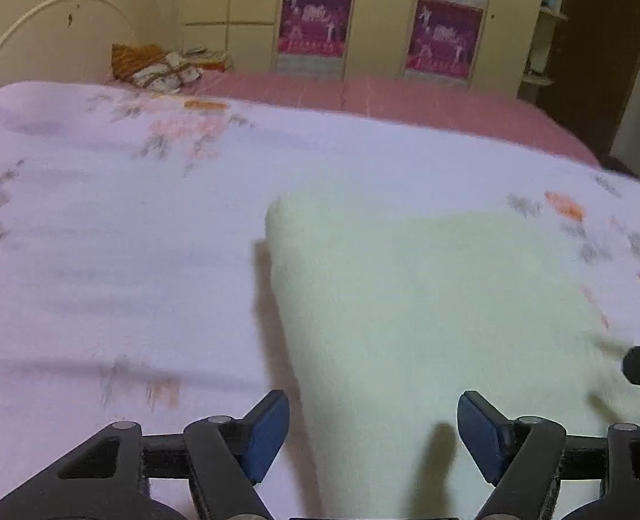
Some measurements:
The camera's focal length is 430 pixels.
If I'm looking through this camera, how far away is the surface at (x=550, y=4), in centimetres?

234.1

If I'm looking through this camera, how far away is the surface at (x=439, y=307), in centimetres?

21.4

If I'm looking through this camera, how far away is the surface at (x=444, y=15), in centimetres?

218.8

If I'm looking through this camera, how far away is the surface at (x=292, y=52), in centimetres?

237.1

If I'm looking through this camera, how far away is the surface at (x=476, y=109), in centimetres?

166.4

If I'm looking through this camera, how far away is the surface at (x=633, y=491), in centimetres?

5.3

